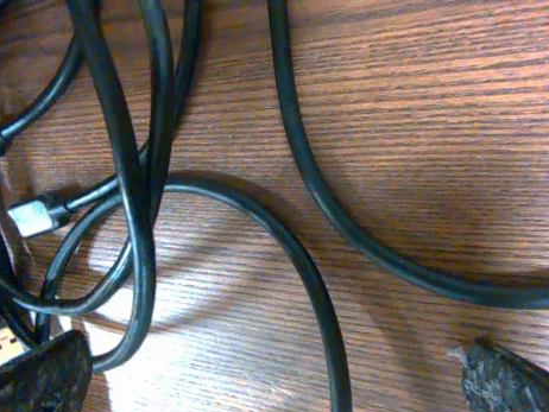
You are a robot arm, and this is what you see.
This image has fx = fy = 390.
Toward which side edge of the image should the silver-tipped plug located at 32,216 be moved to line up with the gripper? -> right
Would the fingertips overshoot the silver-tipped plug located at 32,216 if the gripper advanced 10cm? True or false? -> true
